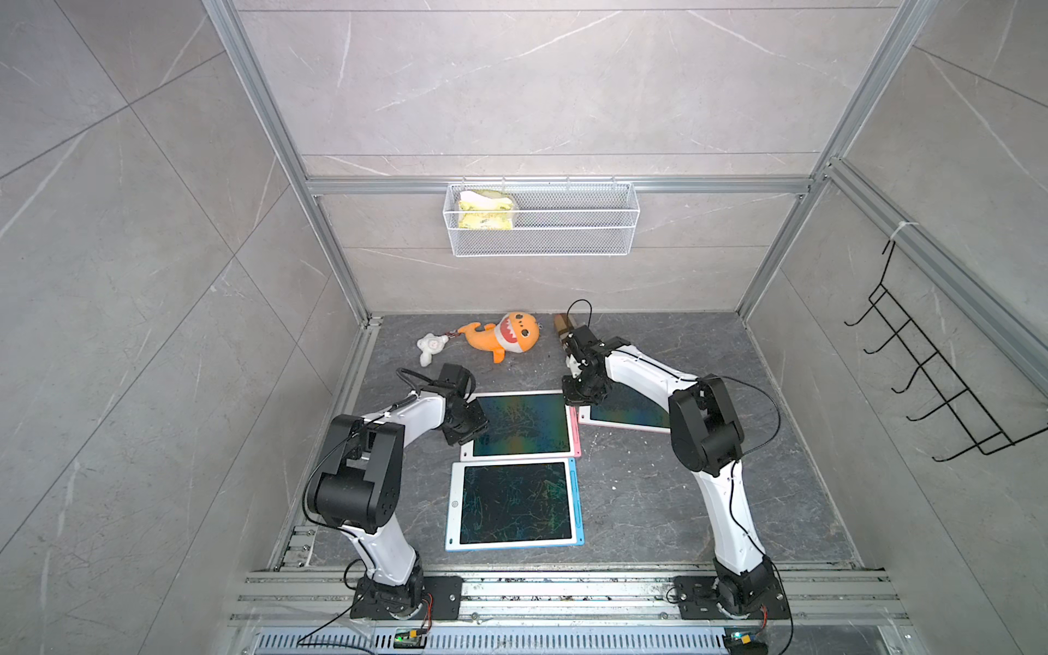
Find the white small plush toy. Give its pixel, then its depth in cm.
(429, 345), 110.0 cm
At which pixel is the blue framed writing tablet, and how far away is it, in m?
(497, 504), 0.860 m
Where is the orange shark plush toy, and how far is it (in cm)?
(514, 332), 107.1 cm
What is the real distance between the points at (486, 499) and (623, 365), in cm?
42.6
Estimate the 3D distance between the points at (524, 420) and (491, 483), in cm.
17.7
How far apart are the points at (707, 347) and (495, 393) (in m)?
0.621
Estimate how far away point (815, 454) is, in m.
0.986
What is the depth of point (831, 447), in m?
0.925
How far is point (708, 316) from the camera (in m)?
1.228
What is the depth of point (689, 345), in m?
1.156
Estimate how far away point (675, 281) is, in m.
1.174
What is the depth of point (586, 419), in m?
0.997
